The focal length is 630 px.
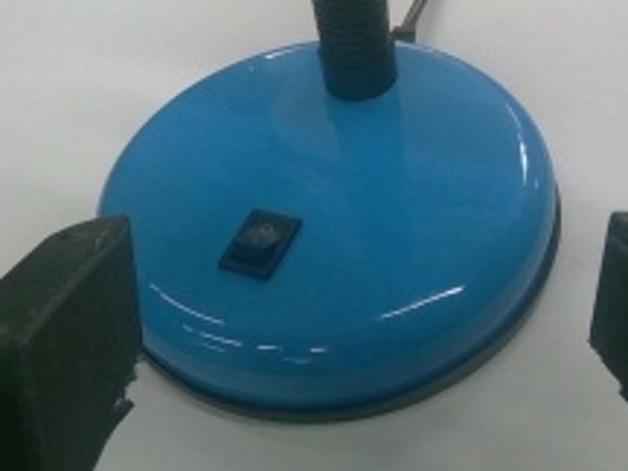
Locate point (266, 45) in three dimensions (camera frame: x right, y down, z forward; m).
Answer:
(-0.021, -0.084, 0.284)

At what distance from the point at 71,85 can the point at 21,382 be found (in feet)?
0.80

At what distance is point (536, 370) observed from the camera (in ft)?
0.54

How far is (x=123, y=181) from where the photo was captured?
0.20 metres

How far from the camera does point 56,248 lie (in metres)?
0.09

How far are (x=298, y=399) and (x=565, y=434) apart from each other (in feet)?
0.22

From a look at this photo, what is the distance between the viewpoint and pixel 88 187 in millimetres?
236

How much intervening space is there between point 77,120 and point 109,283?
0.655ft

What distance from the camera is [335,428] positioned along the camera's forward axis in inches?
6.34

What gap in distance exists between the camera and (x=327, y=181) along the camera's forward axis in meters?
0.18

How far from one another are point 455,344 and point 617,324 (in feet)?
0.21

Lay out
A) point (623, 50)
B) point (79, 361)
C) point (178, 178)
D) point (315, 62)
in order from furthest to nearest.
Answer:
point (623, 50) > point (315, 62) > point (178, 178) > point (79, 361)

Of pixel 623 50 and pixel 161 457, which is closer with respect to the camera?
pixel 161 457

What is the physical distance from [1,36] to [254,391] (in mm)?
259

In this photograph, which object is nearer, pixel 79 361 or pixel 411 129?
pixel 79 361

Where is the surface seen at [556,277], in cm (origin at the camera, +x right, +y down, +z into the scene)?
(7.0, 1.2, 18.2)

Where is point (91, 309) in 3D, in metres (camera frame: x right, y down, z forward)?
(-0.029, 0.010, 0.082)

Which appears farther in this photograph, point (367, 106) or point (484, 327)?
point (367, 106)

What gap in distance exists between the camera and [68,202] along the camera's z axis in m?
0.23

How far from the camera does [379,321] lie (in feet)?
0.50

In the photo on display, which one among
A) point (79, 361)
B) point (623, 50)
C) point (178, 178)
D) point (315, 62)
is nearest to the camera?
point (79, 361)

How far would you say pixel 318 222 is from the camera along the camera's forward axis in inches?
6.86

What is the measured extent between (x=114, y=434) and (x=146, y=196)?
69 millimetres
